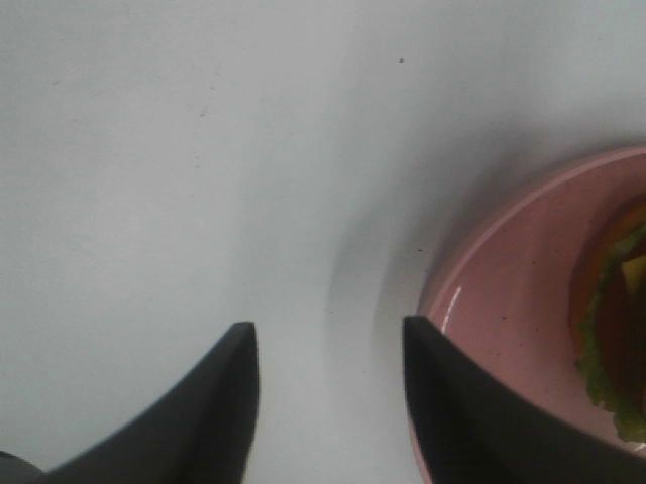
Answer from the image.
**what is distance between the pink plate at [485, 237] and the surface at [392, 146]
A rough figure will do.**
6 centimeters.

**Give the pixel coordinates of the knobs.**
Not found.

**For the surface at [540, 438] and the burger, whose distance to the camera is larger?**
The burger.

